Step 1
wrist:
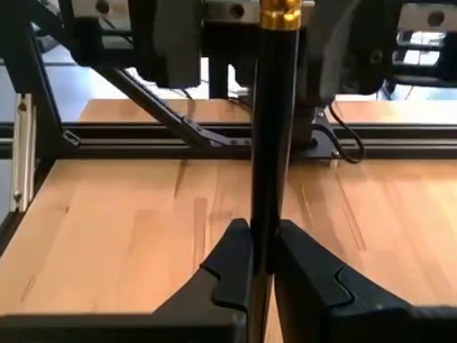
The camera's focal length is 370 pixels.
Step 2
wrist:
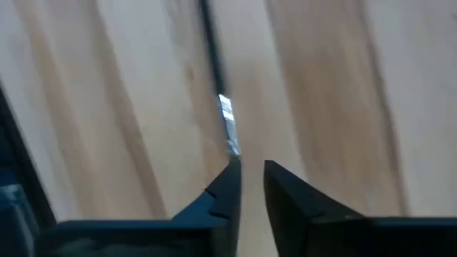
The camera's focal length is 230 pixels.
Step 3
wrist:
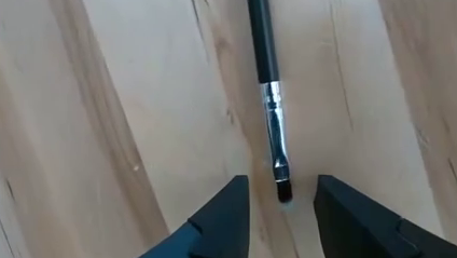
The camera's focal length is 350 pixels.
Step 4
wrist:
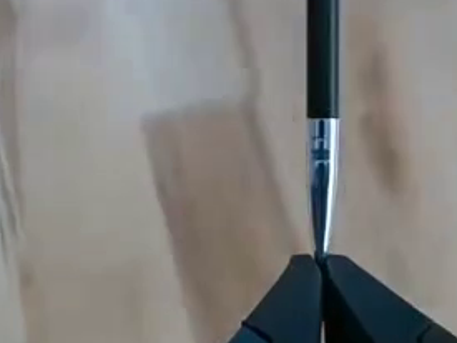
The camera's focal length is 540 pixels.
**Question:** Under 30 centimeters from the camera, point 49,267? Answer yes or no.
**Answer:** yes

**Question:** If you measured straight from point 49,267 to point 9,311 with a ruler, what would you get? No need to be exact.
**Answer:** 2 centimeters

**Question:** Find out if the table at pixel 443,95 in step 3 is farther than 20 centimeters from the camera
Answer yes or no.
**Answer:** no

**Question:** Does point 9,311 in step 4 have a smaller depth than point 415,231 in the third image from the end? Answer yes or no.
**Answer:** no

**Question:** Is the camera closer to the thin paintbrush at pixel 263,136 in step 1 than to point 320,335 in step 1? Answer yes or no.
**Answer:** no

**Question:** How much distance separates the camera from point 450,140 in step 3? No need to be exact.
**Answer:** 8 centimeters

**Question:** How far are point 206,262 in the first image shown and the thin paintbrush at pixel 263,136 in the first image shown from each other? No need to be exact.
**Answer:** 3 centimeters

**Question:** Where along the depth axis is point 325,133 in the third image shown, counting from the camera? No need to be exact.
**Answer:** 8 centimeters

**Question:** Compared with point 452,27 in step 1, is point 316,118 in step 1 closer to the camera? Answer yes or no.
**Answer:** no

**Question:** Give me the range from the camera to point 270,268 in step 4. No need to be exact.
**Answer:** 18 centimeters

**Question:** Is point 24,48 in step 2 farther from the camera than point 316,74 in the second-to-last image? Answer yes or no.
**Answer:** yes

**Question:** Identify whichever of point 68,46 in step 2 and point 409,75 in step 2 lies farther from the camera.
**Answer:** point 68,46 in step 2

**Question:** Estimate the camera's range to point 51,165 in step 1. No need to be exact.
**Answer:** 53 centimeters

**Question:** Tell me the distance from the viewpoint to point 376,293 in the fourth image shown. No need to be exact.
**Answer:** 8 centimeters

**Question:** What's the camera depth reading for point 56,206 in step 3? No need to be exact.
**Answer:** 11 centimeters

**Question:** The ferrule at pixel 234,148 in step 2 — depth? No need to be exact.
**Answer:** 13 centimeters

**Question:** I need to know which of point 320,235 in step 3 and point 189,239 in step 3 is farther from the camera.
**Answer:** point 320,235 in step 3

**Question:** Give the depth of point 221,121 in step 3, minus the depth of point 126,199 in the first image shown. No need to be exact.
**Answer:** -39 centimeters

